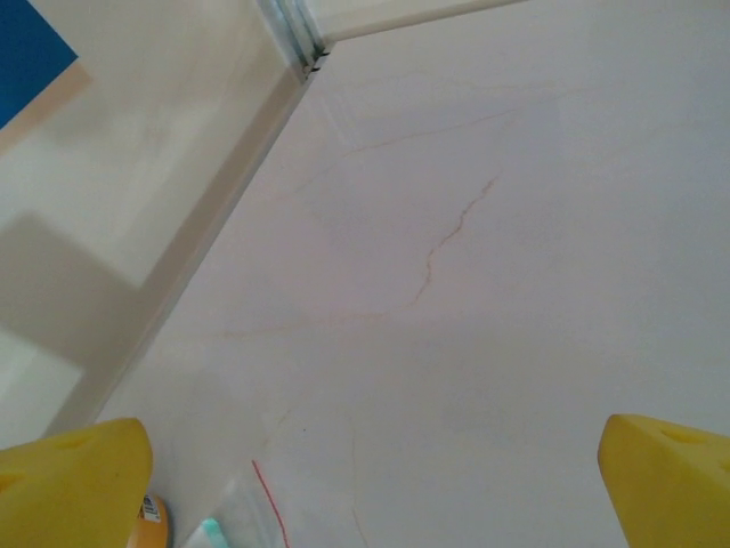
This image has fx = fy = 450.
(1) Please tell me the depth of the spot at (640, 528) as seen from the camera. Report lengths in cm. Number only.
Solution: 8.1
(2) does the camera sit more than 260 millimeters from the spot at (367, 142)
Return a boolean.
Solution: True
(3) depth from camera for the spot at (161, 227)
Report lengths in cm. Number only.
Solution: 39.3
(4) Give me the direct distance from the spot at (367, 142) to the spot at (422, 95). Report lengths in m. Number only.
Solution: 0.063
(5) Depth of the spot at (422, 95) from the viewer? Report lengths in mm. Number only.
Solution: 369
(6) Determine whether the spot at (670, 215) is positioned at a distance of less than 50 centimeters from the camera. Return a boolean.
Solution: True
